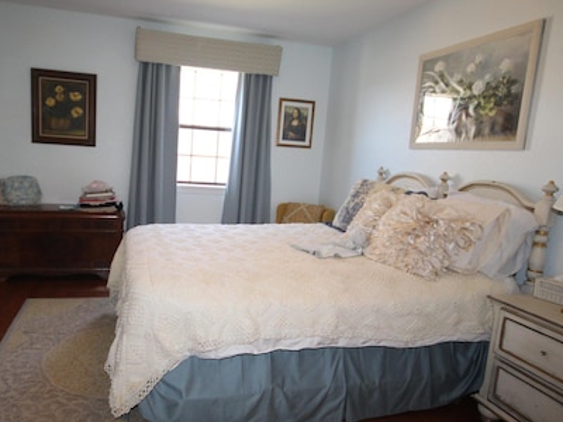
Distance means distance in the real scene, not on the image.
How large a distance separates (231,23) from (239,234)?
7.39ft

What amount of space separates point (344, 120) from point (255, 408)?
332cm

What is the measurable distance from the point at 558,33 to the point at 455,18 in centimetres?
84

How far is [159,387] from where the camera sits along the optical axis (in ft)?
5.78

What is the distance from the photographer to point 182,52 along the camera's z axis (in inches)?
162

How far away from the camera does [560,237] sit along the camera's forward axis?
2.46 m

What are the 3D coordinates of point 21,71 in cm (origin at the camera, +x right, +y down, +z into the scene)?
(-251, -135, 374)

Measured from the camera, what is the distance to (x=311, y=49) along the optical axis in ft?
15.6

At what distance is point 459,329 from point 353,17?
2.81 meters

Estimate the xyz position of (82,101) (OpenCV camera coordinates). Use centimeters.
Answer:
(-200, -110, 397)

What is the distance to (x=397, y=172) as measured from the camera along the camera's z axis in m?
3.72

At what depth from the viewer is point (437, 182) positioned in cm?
331

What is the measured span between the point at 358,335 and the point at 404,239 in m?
0.65

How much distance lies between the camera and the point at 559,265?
97.1 inches

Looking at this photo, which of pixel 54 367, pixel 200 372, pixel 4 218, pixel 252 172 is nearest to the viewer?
pixel 200 372

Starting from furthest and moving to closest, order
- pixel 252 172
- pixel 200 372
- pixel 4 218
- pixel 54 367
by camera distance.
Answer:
1. pixel 252 172
2. pixel 4 218
3. pixel 54 367
4. pixel 200 372

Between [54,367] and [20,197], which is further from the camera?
[20,197]

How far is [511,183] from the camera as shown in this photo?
107 inches

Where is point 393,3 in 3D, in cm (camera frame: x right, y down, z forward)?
(86, -164, 346)

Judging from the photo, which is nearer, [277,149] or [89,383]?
[89,383]

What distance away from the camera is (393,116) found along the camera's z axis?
3784mm

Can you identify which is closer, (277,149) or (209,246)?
(209,246)

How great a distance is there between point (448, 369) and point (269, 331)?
3.41 ft
